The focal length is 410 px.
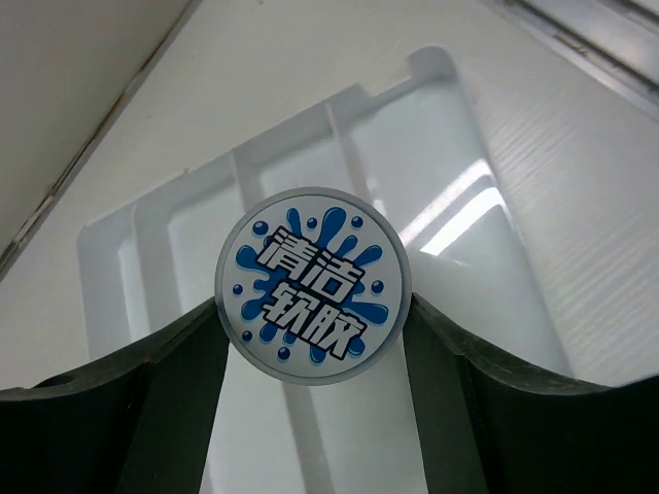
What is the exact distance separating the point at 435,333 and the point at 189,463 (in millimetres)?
70

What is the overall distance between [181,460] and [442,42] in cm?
27.6

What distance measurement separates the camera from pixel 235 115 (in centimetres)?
34.1

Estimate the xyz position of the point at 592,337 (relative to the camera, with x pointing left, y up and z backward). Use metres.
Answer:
(-0.138, -0.046, -0.213)

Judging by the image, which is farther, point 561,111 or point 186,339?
point 561,111

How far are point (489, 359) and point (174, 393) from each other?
0.230 ft

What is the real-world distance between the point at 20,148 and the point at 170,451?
0.456 m

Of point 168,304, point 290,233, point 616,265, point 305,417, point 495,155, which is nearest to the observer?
point 290,233

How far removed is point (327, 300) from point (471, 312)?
0.142 m

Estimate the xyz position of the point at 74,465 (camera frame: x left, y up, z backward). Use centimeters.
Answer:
(3.8, -3.2, -6.0)

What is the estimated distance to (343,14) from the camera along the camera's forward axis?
1.008 feet

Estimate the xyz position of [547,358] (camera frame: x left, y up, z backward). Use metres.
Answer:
(-0.117, -0.059, -0.219)

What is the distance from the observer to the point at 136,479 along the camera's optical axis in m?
0.076

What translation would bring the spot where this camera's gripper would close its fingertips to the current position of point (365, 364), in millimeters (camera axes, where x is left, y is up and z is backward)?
(-15, -16, 25)

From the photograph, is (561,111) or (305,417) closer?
(561,111)

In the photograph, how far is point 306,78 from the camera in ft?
1.030

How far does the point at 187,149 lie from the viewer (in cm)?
36.2

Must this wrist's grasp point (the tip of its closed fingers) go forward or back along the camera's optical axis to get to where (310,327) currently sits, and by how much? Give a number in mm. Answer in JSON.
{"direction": "back", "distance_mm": 23}

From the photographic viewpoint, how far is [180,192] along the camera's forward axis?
327 mm

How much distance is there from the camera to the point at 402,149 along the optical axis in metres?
0.268

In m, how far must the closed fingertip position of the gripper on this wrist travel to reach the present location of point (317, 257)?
0.027

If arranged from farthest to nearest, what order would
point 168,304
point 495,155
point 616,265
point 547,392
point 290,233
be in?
point 168,304 → point 495,155 → point 616,265 → point 290,233 → point 547,392

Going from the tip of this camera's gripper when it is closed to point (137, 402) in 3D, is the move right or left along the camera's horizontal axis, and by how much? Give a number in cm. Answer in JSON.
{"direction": "left", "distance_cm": 3.1}

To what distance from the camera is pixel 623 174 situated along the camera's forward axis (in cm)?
21.6

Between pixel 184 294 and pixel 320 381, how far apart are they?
0.241m

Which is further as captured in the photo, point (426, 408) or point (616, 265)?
point (616, 265)

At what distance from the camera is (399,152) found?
0.269 m
